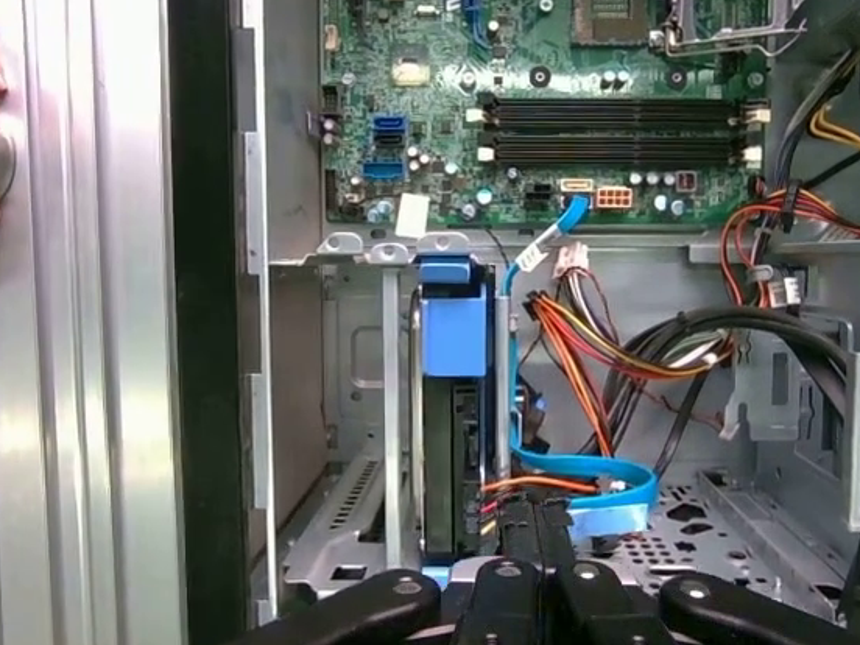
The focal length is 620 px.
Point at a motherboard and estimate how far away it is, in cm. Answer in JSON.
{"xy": [500, 84], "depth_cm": 34.2}
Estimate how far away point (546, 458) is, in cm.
25.8
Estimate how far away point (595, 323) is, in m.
0.326
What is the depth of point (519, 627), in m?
0.095
